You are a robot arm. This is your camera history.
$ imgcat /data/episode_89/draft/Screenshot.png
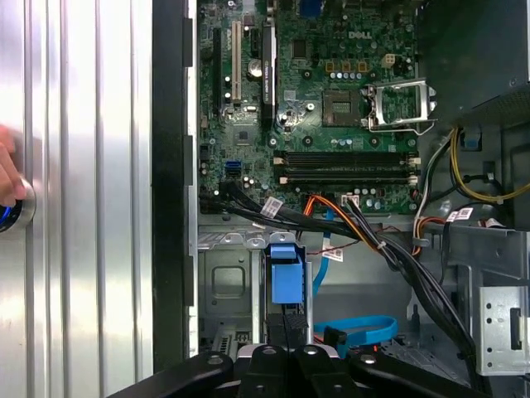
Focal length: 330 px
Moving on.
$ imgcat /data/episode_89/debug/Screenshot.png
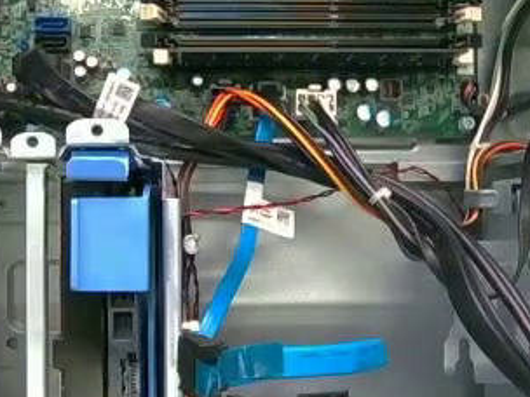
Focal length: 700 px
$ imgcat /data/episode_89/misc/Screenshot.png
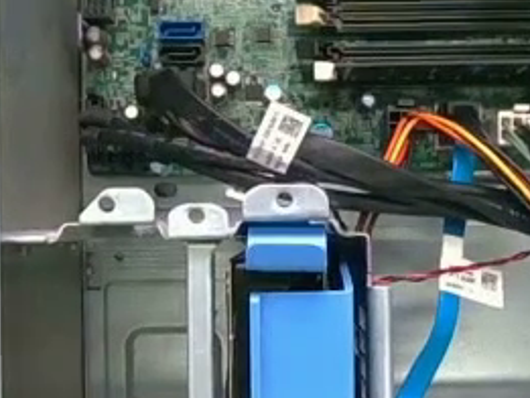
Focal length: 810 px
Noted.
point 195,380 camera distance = 0.17 meters
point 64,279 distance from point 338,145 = 0.12 meters
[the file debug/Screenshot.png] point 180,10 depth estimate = 0.32 meters
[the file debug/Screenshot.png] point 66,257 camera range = 0.19 meters
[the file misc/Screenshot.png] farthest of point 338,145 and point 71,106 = point 71,106
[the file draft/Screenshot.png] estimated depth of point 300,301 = 0.22 meters
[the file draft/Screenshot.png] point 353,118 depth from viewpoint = 0.36 meters
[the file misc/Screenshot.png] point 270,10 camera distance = 0.30 meters
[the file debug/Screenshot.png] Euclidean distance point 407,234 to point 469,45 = 0.10 meters
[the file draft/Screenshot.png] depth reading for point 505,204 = 0.36 meters
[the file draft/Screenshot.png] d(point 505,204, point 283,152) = 0.25 meters
